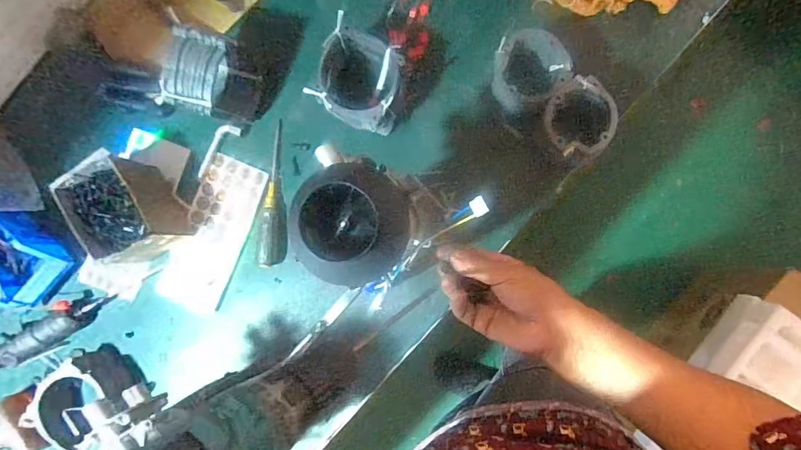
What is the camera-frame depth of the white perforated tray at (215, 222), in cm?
71.6
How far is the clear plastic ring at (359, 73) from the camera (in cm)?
65.2
